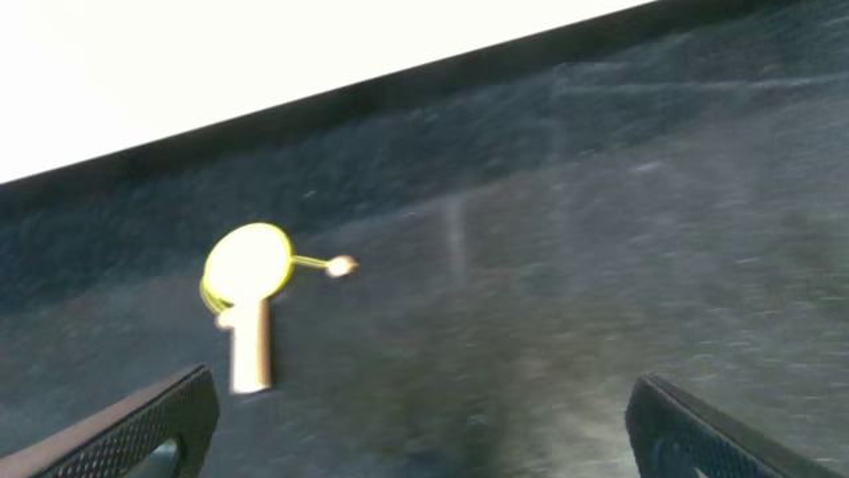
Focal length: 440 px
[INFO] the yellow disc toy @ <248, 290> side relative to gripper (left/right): Left
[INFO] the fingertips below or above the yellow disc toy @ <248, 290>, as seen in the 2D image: Below
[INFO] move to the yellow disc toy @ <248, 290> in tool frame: 109 mm to the left / 77 mm down / 145 mm forward
